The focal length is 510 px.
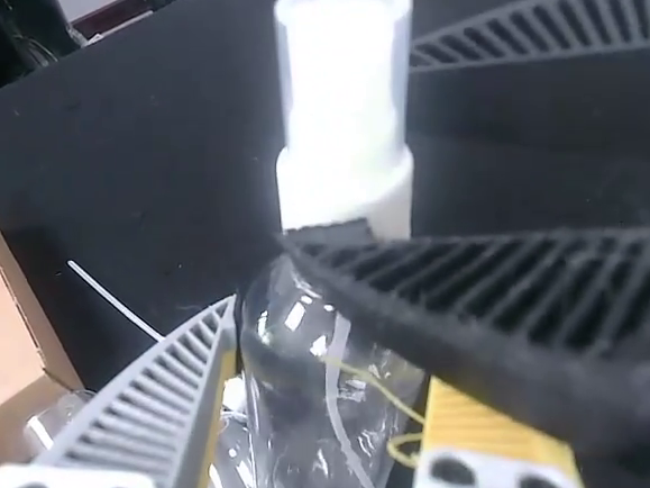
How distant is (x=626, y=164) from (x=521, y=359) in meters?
0.345

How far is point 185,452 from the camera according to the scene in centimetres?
8.5

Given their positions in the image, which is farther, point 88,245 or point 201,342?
point 88,245

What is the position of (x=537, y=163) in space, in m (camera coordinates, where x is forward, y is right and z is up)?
(0.361, 0.147, 0.056)

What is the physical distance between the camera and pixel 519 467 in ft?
0.254

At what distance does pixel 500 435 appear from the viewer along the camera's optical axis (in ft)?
0.279

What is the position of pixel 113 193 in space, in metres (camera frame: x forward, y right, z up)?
(0.375, -0.158, 0.037)

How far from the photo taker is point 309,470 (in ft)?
0.430

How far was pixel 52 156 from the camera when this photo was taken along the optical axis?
0.402 meters

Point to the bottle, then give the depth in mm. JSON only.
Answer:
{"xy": [316, 424], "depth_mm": 121}

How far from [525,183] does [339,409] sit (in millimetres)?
278

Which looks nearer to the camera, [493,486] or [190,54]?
[493,486]

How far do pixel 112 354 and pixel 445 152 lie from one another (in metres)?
0.261

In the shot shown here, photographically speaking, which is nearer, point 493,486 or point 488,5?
point 493,486

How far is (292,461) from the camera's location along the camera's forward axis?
0.130 m

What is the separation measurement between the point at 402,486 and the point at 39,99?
1.412 feet

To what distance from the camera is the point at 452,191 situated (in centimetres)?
35.0

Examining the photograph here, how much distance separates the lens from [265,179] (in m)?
0.371
